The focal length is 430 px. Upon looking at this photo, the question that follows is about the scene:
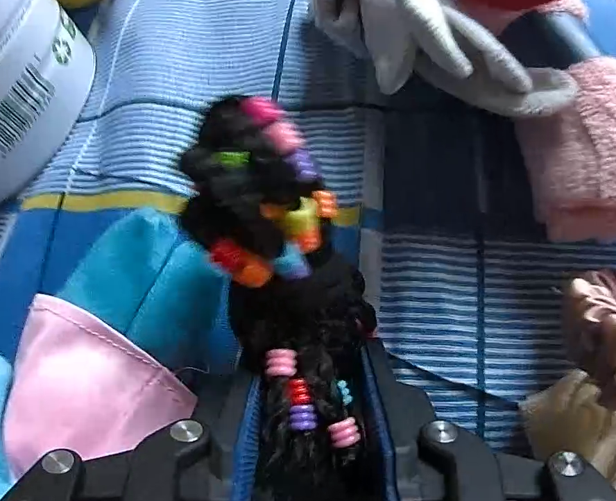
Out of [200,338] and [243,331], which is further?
[200,338]

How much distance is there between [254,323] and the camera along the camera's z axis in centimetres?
10.2

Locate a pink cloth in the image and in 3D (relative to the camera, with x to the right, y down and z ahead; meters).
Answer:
(592, 162), at (0.079, -0.024, 0.097)

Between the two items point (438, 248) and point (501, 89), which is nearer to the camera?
point (501, 89)

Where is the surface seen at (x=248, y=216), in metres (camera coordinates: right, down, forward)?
(-0.012, -0.007, 0.089)

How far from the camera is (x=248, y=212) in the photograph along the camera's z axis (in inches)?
3.48

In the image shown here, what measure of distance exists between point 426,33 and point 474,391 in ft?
0.341

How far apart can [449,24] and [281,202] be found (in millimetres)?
71

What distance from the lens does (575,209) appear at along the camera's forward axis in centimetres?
10.2

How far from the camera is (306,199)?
0.092 meters

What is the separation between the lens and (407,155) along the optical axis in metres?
0.143

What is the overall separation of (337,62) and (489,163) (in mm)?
74

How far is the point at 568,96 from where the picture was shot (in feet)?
0.331

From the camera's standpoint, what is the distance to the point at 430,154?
0.465 feet

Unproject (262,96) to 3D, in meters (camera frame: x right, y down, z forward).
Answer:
(-0.018, -0.062, 0.163)

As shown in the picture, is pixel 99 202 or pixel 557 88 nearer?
pixel 557 88

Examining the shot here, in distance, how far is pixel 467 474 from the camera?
0.065 metres
